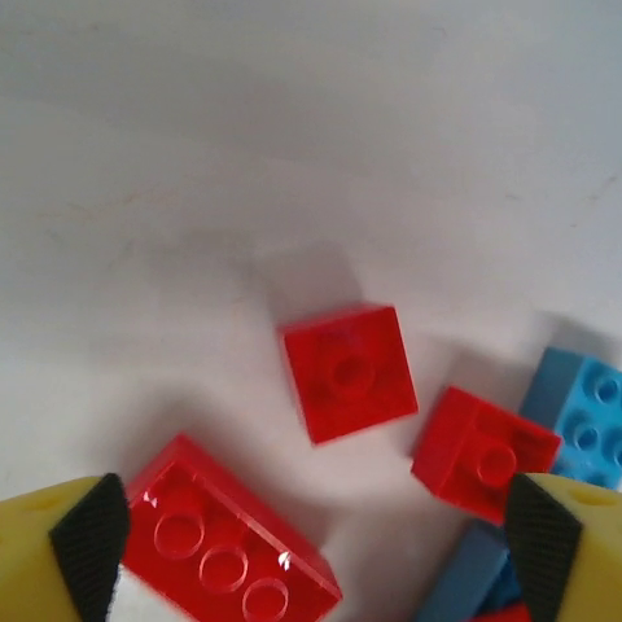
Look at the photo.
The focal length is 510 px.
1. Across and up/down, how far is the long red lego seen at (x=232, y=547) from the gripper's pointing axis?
left: 2.1cm, down: 4.2cm
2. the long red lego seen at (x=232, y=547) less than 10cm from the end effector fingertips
yep
